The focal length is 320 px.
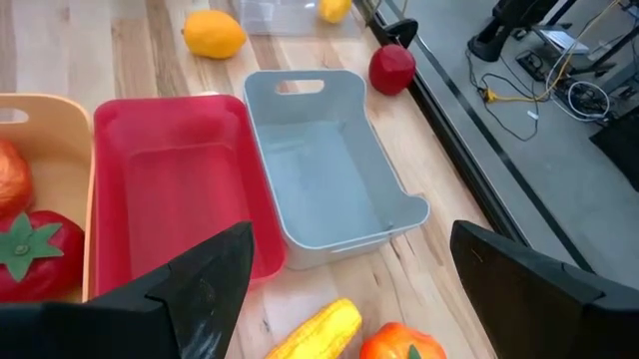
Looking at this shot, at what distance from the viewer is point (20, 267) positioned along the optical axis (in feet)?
0.658

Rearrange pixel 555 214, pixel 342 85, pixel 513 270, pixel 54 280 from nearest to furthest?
1. pixel 513 270
2. pixel 54 280
3. pixel 342 85
4. pixel 555 214

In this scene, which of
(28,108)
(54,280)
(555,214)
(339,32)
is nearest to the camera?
(54,280)

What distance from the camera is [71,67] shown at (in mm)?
360

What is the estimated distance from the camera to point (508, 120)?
2032mm

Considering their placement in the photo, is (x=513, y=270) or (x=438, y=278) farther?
(x=438, y=278)

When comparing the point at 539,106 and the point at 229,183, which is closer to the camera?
the point at 229,183

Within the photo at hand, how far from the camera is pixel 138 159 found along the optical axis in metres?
0.322

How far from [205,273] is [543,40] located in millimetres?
3380

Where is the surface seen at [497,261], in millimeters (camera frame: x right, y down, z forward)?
(44, 20, 82)

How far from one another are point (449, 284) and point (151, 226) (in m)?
0.305

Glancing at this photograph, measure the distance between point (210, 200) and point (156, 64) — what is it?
0.662 feet

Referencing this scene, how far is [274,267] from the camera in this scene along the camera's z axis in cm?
24.8

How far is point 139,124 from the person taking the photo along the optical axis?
301mm

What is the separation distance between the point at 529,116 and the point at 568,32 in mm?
1321

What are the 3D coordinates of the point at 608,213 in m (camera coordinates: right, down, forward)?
(1.595, 0.178, 1.799)

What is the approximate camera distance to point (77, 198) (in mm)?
286

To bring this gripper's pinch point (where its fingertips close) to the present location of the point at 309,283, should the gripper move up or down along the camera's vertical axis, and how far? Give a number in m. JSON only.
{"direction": "down", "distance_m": 0.077}

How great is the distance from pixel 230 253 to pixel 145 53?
41.5cm

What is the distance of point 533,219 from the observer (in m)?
1.616

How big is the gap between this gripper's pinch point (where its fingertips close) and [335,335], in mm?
180

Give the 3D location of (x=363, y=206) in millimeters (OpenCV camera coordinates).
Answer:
(45, 28, 367)

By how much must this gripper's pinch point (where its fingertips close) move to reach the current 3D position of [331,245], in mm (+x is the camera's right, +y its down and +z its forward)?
(-4, 30, 137)

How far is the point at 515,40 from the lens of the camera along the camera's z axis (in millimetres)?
2685

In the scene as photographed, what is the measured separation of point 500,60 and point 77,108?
279.1 cm

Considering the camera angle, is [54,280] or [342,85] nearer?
[54,280]

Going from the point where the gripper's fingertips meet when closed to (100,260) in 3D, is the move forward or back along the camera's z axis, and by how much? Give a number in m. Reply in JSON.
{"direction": "forward", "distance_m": 0.108}
